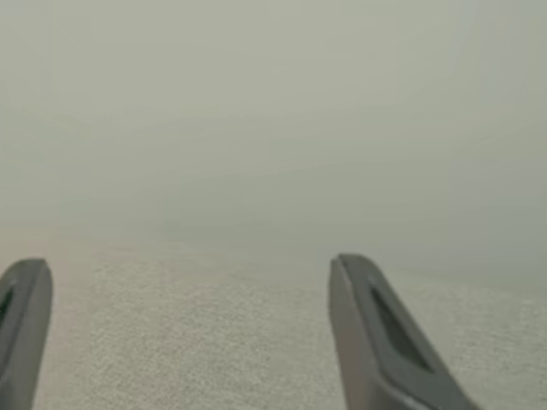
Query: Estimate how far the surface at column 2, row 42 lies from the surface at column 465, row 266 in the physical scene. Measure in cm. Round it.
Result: Straight line: 61 centimeters.
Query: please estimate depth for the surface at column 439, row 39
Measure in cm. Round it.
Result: The depth is 63 centimeters.
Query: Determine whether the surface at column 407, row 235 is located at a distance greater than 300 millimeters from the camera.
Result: yes
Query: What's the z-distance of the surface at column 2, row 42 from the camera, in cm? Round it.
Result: About 84 centimeters from the camera.
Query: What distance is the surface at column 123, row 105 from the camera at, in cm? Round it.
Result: The camera is 80 centimeters from the surface at column 123, row 105.
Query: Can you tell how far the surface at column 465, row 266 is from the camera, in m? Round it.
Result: 0.70 meters from the camera.
